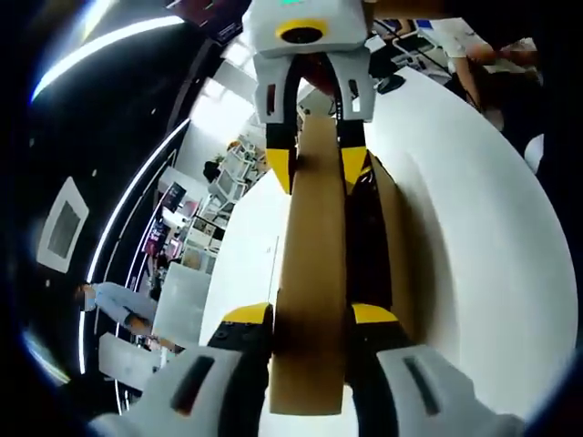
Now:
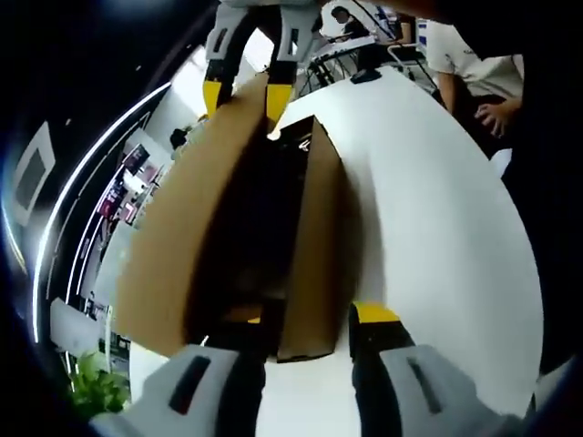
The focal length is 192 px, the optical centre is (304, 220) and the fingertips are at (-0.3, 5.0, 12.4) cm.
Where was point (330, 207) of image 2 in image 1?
[398, 232]
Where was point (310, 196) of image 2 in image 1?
[389, 232]
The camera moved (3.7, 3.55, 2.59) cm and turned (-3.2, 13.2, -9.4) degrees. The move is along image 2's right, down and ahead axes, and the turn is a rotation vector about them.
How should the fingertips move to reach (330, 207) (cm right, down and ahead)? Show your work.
Same point in image 1: (398, 232)
Lens distortion: too large to triangulate
Depth by eye: about 22.0 cm
Right of the camera = (x - centre x) * depth / focal length = (330 - 304) * 22.0 / 192 = 3.0 cm
Down from the camera = (y - centre y) * depth / focal length = (207 - 220) * 22.0 / 192 = -1.5 cm
From the fingertips = (right, down, depth) - fingertips = (3.0, -1.5, 22.0) - (-0.3, 5.0, 12.4) = (3.3, -6.5, 9.6) cm
Between the fingers? no
